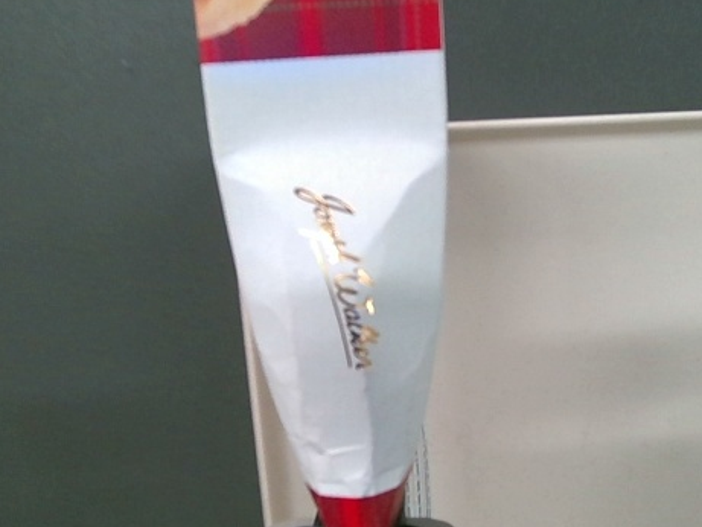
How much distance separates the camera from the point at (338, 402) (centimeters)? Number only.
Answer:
9.7
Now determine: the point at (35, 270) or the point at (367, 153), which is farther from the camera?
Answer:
point at (35, 270)
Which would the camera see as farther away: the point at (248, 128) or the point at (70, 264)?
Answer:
point at (70, 264)
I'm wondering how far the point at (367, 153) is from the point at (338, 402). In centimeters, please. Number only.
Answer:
4.1
